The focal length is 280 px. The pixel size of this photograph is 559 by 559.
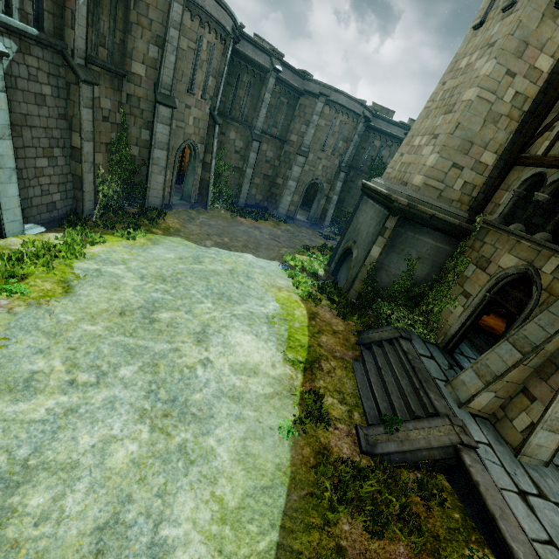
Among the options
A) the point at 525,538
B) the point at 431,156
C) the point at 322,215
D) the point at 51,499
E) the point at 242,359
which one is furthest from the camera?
the point at 322,215

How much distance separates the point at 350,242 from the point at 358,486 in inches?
408

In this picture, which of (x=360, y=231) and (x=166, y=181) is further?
(x=166, y=181)

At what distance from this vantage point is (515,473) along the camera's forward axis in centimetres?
596

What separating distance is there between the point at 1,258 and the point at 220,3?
14.6 metres

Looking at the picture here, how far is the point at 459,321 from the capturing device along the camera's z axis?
9484 mm

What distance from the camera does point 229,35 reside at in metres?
15.1

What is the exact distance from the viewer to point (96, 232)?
1114cm

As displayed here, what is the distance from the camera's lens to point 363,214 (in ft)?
44.2

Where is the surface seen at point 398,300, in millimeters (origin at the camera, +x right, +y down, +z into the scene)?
(4972, 892, 11656)

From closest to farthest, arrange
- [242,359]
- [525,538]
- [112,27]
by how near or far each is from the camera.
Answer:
1. [525,538]
2. [242,359]
3. [112,27]

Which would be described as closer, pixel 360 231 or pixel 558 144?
pixel 558 144

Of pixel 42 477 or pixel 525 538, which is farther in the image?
pixel 525 538

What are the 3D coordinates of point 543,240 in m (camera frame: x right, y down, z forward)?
(7.06, -1.04, 7.47)

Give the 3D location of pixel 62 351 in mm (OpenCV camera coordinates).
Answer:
(-4493, 1491, 5785)

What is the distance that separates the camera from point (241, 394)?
6.71 meters

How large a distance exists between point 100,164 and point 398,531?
14.7 metres

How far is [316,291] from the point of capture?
40.1 feet

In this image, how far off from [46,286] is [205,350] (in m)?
4.31

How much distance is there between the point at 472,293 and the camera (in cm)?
940

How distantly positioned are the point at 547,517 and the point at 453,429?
1870 mm

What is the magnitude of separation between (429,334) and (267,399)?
6.67 m

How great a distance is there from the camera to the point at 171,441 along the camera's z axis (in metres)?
5.27
